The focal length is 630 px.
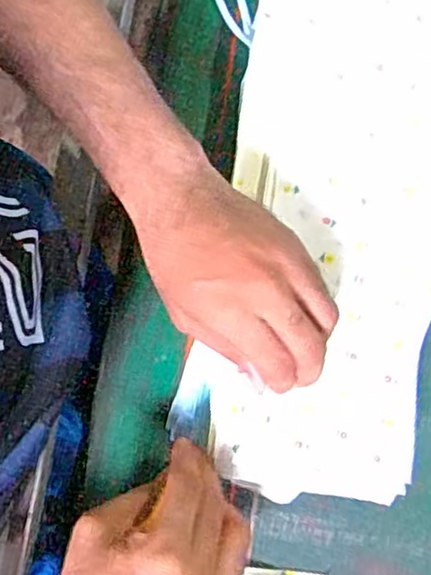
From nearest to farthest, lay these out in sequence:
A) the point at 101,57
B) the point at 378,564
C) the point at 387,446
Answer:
1. the point at 101,57
2. the point at 387,446
3. the point at 378,564

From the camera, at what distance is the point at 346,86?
0.451m

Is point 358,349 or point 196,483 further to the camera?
point 358,349

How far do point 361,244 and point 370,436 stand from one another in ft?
0.418

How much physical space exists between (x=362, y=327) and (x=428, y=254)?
72 millimetres

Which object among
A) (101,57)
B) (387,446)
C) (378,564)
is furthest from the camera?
(378,564)

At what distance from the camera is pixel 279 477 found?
42.1 centimetres

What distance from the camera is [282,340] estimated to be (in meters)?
0.366

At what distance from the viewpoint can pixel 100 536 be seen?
36.5 cm

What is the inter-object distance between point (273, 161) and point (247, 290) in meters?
0.130

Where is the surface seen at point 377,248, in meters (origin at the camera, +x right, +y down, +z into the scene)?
(0.110, -0.028, 0.440)

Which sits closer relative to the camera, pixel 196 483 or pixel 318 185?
pixel 196 483

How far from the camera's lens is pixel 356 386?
0.421m

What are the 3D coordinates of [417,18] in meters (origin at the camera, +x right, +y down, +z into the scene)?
(0.147, -0.197, 0.462)

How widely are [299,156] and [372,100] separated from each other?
67 mm

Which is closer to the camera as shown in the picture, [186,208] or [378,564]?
[186,208]

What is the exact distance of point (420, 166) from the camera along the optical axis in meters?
0.453

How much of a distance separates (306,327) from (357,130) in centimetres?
16.4

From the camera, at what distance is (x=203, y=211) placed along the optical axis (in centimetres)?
37.2

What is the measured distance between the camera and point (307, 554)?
1.514 ft

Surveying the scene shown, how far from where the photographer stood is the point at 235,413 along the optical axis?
0.419 meters

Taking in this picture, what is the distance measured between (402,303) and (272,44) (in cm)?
20.7

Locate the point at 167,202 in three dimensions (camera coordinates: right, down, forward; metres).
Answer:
(-0.029, -0.051, 0.373)
